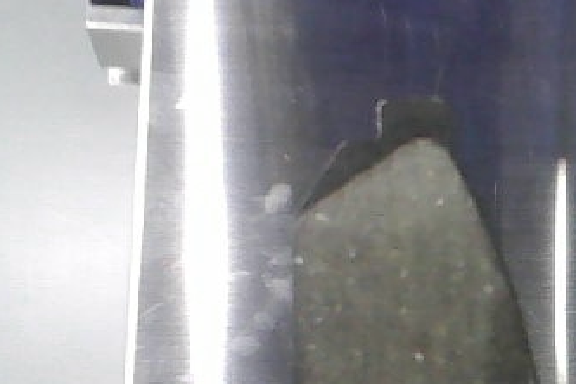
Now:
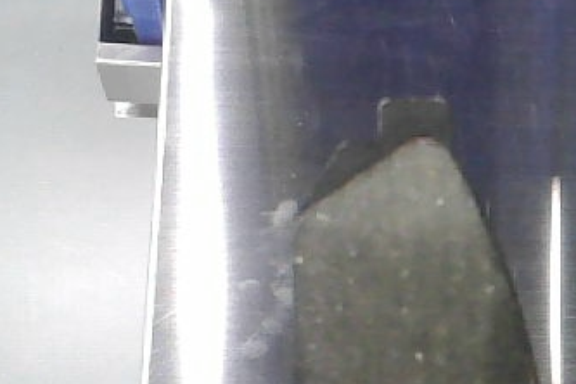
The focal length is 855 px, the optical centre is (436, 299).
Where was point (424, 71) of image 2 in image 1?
[426, 44]
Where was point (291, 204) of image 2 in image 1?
[284, 190]
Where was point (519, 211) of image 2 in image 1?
[528, 196]
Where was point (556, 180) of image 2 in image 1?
[564, 162]
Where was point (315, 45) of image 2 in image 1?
[309, 15]
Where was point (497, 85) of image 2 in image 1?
[504, 59]
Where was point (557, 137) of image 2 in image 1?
[569, 115]
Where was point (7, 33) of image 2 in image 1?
out of view
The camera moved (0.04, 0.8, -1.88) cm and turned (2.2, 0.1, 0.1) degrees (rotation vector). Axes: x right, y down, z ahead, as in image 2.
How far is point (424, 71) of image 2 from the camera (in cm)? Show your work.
Same point in image 1: (426, 44)
Lens distortion: small
Without the rotation = (426, 44) rotated by (-2.2, -0.1, -0.1) degrees = (424, 79)
Parallax in y = 79 - 71 = 8 px, too small to triangulate
Estimated depth: about 31.5 cm
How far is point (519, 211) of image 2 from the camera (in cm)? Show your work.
Same point in image 1: (528, 196)
Lens distortion: small
Without the rotation = (528, 196) rotated by (-2.2, -0.1, -0.1) degrees = (526, 229)
Parallax in y = 229 - 211 = 18 px
Pixels from centre = 229 - 299 = -70 px
Depth = (focal length * move down - pixels from centre * move ahead) / parallax = (855 * 0.8 - (-70) * (-1.88)) / 18 = (684 - 131.6) / 18 = 552.4 / 18 = 30.7 cm
